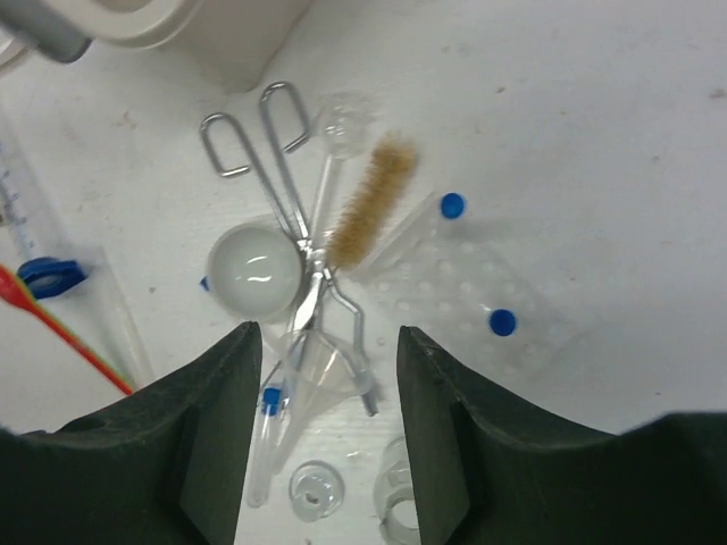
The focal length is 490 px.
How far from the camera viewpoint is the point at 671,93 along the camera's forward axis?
1.044ft

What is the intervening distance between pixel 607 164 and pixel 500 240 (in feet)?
0.27

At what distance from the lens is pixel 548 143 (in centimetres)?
32.7

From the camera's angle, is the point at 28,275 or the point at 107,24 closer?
the point at 107,24

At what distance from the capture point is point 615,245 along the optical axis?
322mm

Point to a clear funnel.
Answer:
(312,367)

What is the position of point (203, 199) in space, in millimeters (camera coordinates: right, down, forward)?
(-116, -53, 353)

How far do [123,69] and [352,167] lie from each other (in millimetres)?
193

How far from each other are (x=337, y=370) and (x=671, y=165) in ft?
0.83

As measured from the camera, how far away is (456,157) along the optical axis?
1.093 feet

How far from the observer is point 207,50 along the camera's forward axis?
262 millimetres

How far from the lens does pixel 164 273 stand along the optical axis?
0.36 metres

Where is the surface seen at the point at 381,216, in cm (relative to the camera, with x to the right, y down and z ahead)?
(1.2, -3.8, 33.6)

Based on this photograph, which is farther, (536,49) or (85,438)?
(536,49)

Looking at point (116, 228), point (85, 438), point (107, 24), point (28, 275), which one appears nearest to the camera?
point (85, 438)

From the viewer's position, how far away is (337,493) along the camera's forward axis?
0.34 metres

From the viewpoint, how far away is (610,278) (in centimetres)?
32.2

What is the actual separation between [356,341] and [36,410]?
0.26 metres
